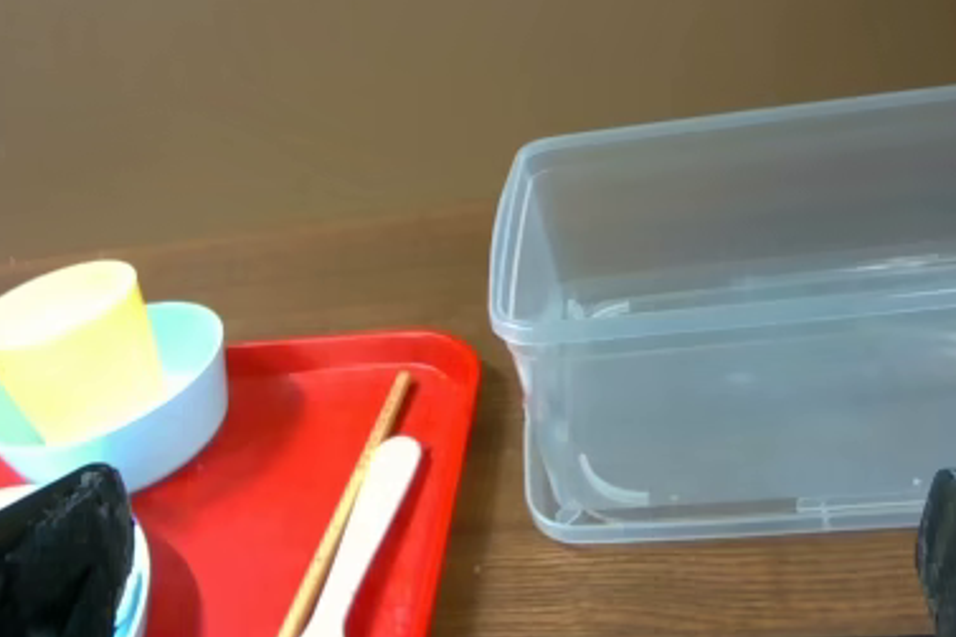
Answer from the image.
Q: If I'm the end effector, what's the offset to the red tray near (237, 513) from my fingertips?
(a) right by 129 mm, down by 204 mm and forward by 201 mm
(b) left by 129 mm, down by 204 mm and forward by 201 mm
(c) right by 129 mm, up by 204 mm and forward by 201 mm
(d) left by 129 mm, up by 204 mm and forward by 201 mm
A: b
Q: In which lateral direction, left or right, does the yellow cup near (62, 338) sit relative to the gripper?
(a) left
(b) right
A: a
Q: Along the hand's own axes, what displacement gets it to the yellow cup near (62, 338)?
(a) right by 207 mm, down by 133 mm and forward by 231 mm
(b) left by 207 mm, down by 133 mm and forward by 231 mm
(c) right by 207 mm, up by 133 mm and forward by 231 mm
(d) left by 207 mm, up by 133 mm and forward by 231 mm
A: b
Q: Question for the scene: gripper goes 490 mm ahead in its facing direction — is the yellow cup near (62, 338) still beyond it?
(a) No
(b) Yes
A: a
